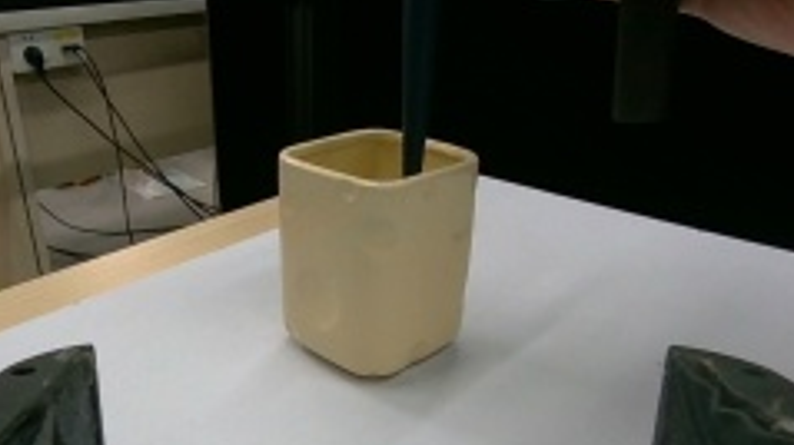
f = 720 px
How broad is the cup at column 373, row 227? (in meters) Maybe 0.098 meters.
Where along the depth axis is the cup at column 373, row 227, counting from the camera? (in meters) The cup at column 373, row 227 sits about 0.337 meters away.
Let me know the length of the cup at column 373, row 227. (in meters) I'd put the cup at column 373, row 227 at 0.138 meters.
